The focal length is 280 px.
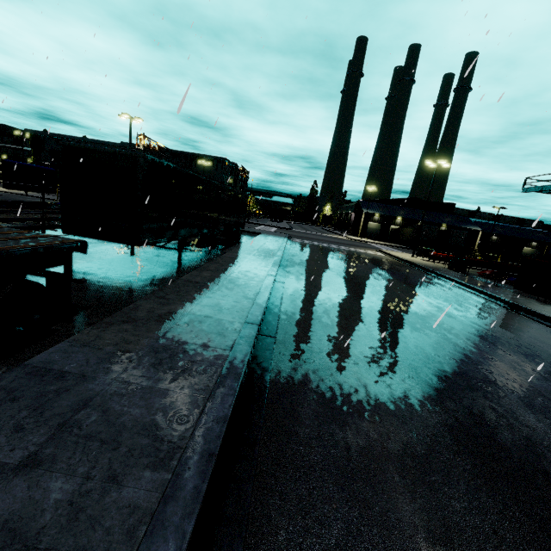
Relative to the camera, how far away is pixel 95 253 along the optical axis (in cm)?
1182

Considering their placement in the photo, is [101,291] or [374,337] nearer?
[374,337]

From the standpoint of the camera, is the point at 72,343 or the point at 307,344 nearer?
the point at 72,343

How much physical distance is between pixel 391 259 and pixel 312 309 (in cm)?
2132

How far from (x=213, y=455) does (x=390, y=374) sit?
387cm

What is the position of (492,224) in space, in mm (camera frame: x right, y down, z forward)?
(51774, -12249, 65875)

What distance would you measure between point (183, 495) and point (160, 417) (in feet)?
3.25

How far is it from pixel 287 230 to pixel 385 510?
4670cm

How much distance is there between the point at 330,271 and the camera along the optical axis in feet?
50.1

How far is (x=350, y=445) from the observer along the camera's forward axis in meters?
3.48

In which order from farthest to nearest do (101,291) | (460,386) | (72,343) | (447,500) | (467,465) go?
(101,291) → (460,386) → (72,343) → (467,465) → (447,500)

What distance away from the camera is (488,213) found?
2712 inches

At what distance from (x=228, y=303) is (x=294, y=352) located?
2.29 metres

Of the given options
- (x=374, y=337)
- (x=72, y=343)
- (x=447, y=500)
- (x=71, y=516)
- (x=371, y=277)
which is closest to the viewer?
(x=71, y=516)

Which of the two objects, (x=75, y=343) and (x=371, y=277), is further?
(x=371, y=277)

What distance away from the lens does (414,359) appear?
20.2ft

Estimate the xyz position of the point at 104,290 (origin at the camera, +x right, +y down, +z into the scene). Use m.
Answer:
(-4.86, 0.43, 7.83)

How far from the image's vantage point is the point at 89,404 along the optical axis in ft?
10.3

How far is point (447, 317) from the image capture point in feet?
32.7

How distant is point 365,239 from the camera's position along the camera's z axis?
5400cm

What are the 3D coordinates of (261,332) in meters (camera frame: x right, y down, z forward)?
(-0.31, 1.27, 6.11)

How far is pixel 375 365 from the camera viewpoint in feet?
18.4

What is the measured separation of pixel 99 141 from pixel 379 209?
57.4 meters
